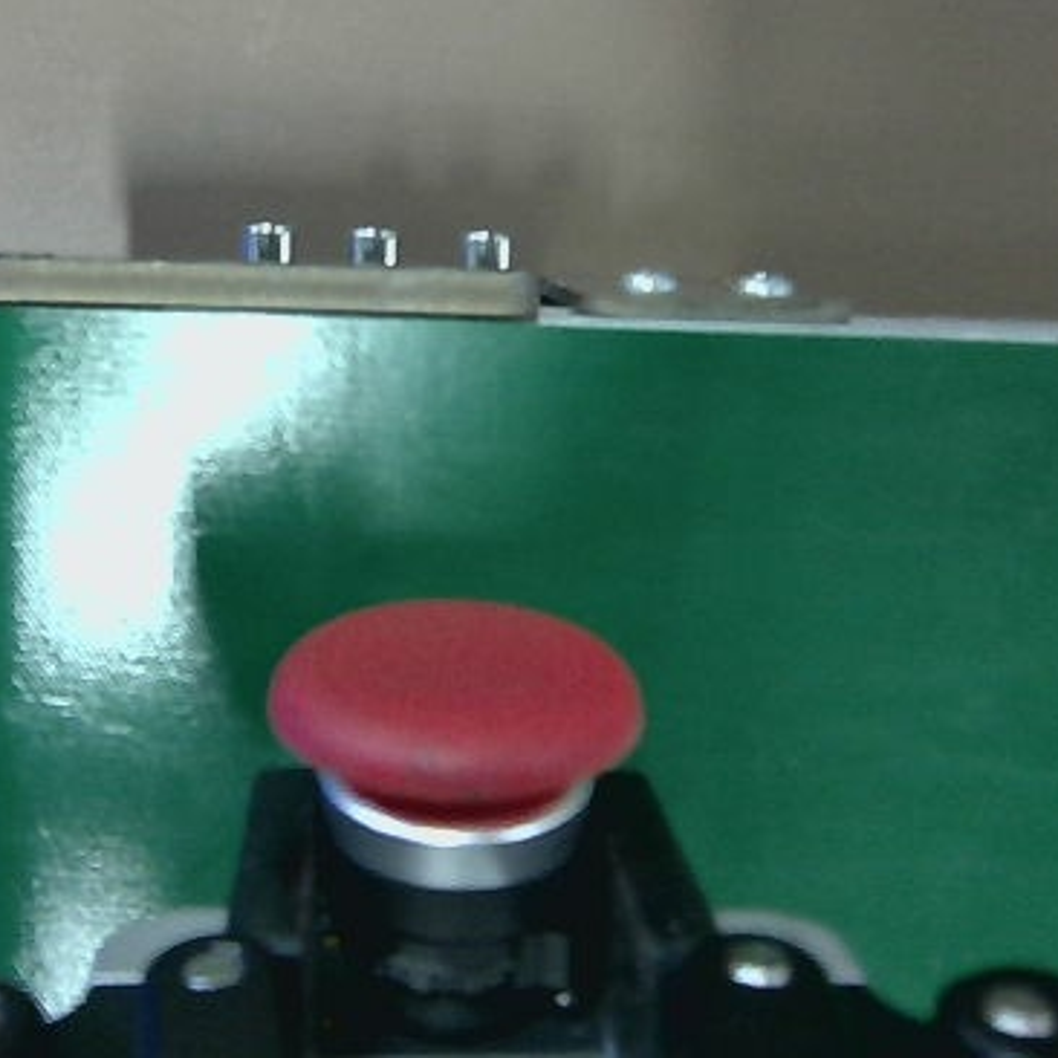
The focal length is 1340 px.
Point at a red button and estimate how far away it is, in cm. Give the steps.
Position in the image: (463, 712)
Edges: (269, 700), (638, 722)
Span in the image = √((638 - 269)² + (722 - 700)²) = 370 px
Actual span ≈ 4.0 cm
Depth = focal length × actual span / span in the image = 1340 × 4.0 / 370 = 14.5 cm
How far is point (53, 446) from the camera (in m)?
0.176
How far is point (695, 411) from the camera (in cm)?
17.2
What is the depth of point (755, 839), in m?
0.180
